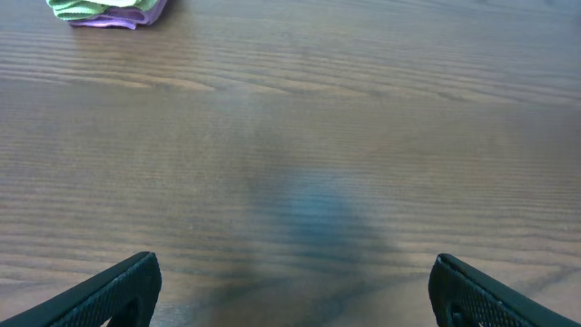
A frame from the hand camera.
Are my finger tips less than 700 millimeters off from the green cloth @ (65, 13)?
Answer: Yes.
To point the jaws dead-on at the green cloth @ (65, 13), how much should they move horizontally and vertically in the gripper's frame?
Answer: Left 244 millimeters / up 79 millimeters.
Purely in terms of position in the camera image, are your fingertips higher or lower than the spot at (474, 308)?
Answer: Higher.
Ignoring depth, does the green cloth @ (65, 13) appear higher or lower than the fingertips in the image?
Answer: Higher.
